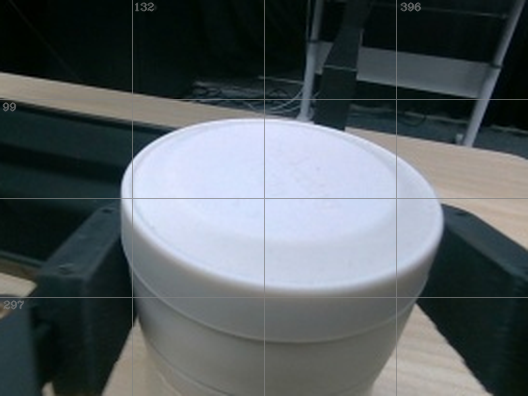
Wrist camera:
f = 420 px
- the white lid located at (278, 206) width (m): 0.06
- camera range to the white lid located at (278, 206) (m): 0.07
